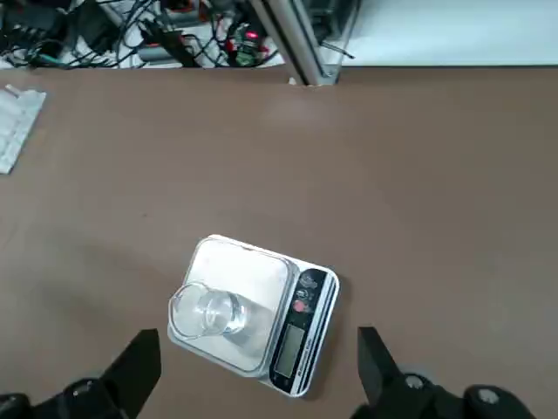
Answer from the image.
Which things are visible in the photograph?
Digital scale, clear glass container, brown table surface, white item at the left edge, metal post, cables and electronics, black gripper fingers
Relative to the gripper, how far over to the left or right is the balance at x=297, y=336? Answer in a sentence.
With respect to the gripper tips, the lateral displacement of the balance at x=297, y=336 is 28 millimeters to the right.
Tell me the along-axis distance from the gripper's tips to the balance at x=297, y=336. Answer in a sentence.
Only counting the approach direction, the balance at x=297, y=336 is forward of the fingertip plane by 218 millimeters.
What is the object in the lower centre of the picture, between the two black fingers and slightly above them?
A digital scale with a clear glass container on it
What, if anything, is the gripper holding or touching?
The gripper is not holding or touching anything.
